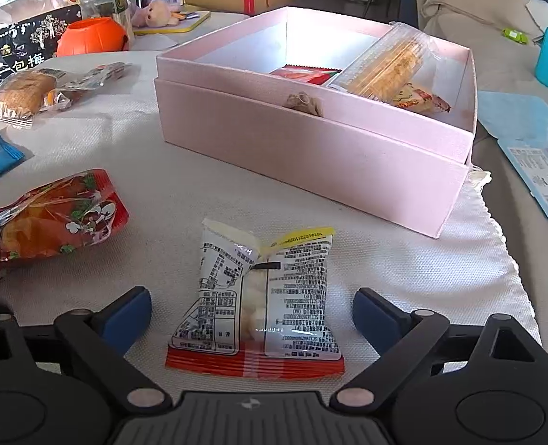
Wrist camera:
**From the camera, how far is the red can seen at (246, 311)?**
I don't see a red can.

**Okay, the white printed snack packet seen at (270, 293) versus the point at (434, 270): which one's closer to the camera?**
The white printed snack packet seen at (270, 293).

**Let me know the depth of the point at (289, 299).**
14.2cm.

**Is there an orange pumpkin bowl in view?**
Yes.

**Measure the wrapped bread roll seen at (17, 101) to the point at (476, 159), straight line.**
64.4cm.

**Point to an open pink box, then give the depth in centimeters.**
(294, 155), 19.9cm

